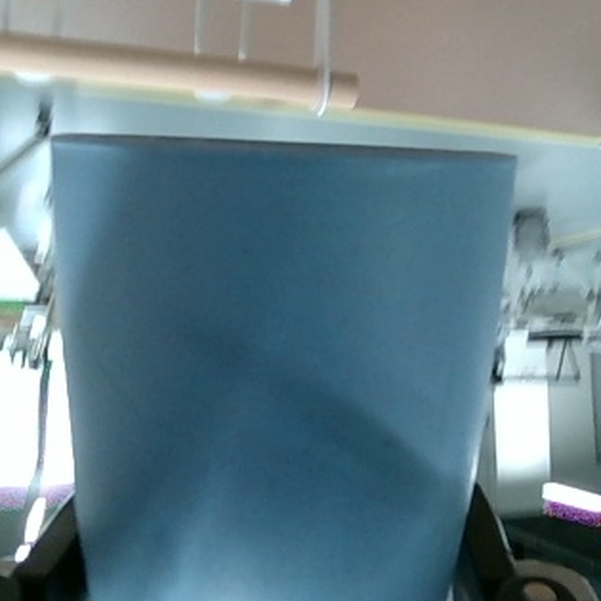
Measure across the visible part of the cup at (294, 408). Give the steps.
True size: about 6.5 cm
Edges: (70, 404), (484, 413)
Size in the image = sqrt((484 - 70)^2 + (413 - 404)^2) = 414 px
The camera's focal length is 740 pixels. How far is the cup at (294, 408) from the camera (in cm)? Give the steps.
Depth = focal length * true size / size in the image = 740 * 6.5 / 414 = 11.6 cm
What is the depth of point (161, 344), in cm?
10.6
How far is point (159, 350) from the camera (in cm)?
10.6
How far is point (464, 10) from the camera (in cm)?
57.8
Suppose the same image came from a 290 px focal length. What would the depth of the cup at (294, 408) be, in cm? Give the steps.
Depth = focal length * true size / size in the image = 290 * 6.5 / 414 = 4.6 cm
